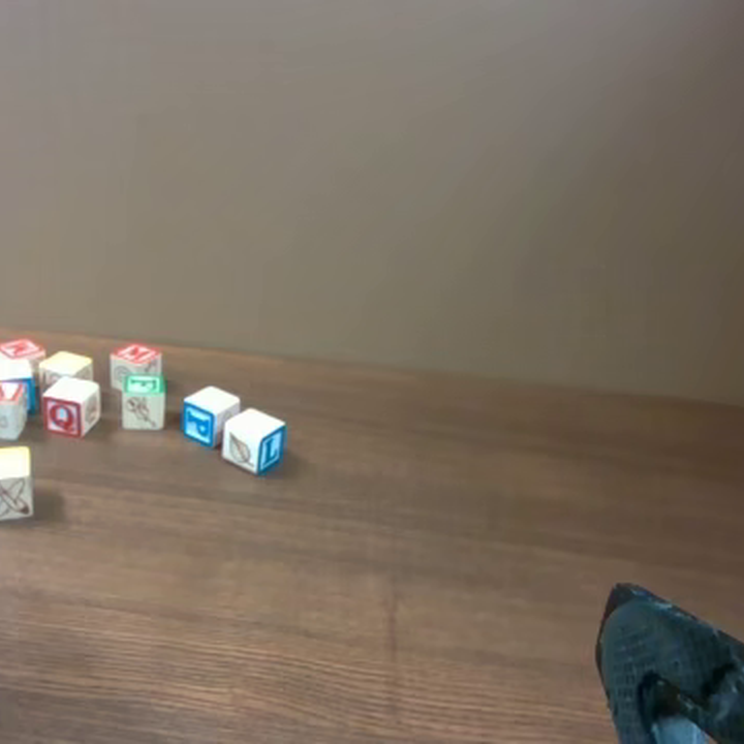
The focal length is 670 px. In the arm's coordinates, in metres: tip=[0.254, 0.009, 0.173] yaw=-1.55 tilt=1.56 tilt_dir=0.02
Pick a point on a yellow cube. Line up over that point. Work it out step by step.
Yellow cube: at (1, 484)
Going straight down, the gripper lands: below the image
Error right in the image ≈ -0.141 m
Error up in the image ≈ 0.241 m
Image right, in the arm's axes = (cos(yaw), sin(yaw)) = (cos(-1.55), sin(-1.55)) = (0.021, -1.000)
Image up, in the arm's axes = (-sin(yaw), cos(yaw)) = (1.000, 0.021)
Move = error right × image right + error up × image up = -0.141 × (0.021, -1.000) + 0.241 × (1.000, 0.021) = (0.238, 0.146) m
Target = tip + move = (0.254, 0.009) + (0.238, 0.146) = (0.492, 0.155) m
Length of the move = √(0.238² + 0.146²) = 0.279 m
Lined up to begin with (within 0.02 m)? 0.279 ≥ 0.02, so no
